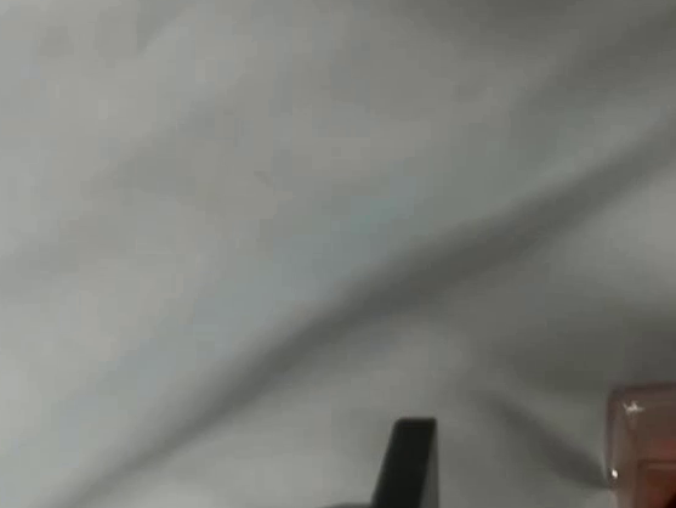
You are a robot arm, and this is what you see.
Q: I want to know how far pixel [370, 207] is from the camera. (Unit: cm) Leave out the unit.
A: 19.4
Q: what is distance of pixel [18, 349] to the camera
(Unit: cm) Leave out the unit.
A: 21.5
Q: What distance separates pixel [9, 286] from the camera, in cm? Leave out the unit.
A: 21.3
Q: how far apart pixel [248, 400] and pixel [9, 286]
(Unit: cm) Leave out the unit.
A: 5.7
Q: Where along the depth axis is pixel [371, 55], counting from the camera, in cm? Leave out the unit.
A: 18.9
Q: depth from camera for pixel [51, 345]
(Unit: cm) Leave out the unit.
A: 21.4
Q: Quick one: depth of pixel [248, 400], in cm? Leave out the unit.
A: 20.7
